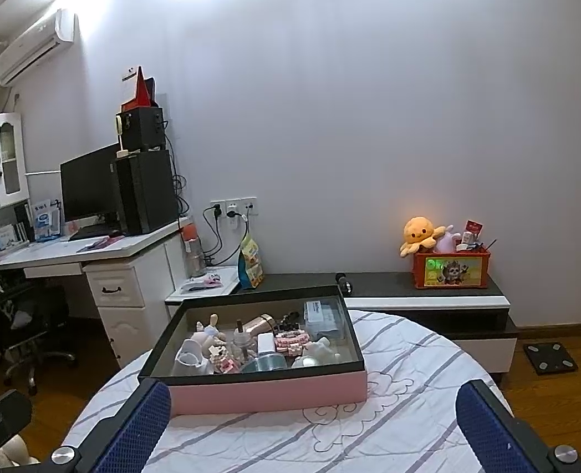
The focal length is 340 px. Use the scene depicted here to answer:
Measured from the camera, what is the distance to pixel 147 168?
57.83 inches

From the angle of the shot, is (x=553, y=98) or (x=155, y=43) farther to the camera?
(x=155, y=43)

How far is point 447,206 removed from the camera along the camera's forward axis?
146.4 centimetres

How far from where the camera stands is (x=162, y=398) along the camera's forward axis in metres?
0.10

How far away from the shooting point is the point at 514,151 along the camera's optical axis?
1.32m

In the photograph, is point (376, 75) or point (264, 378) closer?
point (264, 378)

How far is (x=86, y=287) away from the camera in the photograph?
2.08m

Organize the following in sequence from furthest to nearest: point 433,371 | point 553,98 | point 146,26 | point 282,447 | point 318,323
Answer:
point 146,26 > point 553,98 > point 318,323 > point 433,371 > point 282,447

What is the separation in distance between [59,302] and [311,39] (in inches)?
79.31

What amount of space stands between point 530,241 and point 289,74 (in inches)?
55.43

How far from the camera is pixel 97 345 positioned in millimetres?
1939

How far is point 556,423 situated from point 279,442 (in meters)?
1.30

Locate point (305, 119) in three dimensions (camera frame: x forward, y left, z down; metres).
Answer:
(1.520, -0.061, -0.544)

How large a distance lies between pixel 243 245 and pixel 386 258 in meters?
0.68

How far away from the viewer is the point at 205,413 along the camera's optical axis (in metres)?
0.37

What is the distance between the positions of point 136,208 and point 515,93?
5.976 ft

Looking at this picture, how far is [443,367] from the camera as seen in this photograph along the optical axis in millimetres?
403

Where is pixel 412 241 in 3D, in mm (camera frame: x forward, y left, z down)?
(1386, -514, 11)

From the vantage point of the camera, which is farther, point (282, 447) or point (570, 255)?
point (570, 255)

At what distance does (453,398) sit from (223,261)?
1.53 meters

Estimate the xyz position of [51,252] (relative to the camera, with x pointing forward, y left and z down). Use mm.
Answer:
(1506, 1275, 34)

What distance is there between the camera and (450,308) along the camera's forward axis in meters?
1.19

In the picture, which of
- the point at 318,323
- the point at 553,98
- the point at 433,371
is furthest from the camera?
the point at 553,98
